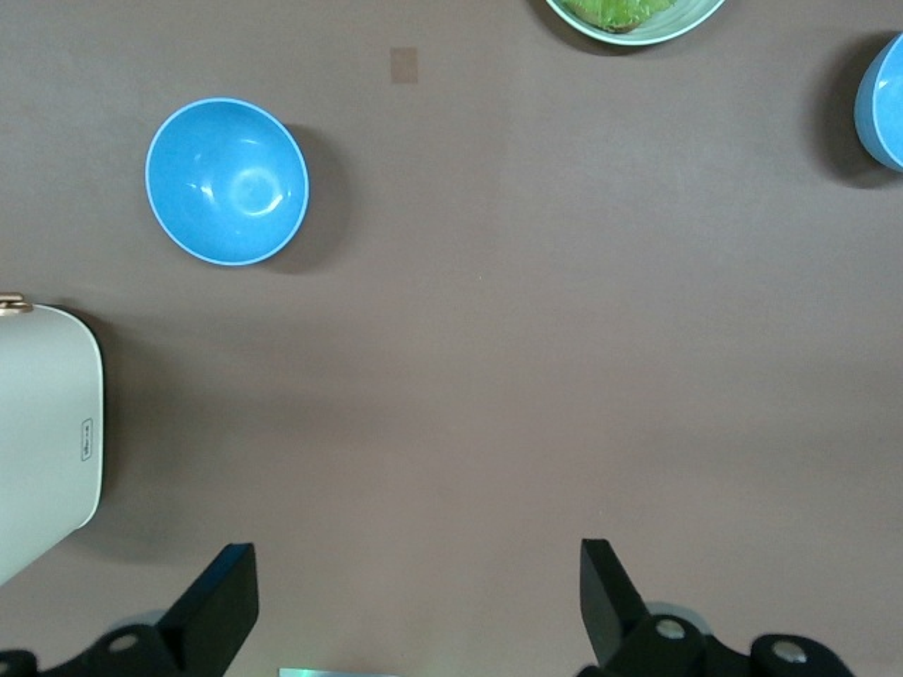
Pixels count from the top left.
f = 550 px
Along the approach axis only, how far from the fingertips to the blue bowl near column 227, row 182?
Counting only the direction the gripper points, the blue bowl near column 227, row 182 is ahead of the jaw tips by 345 mm.
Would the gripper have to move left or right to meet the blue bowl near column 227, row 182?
The lateral correction needed for the blue bowl near column 227, row 182 is to the left.
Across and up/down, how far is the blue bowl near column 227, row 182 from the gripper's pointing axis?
The in-plane displacement from the gripper axis to the blue bowl near column 227, row 182 amounts to 197 mm to the left and 179 mm up.
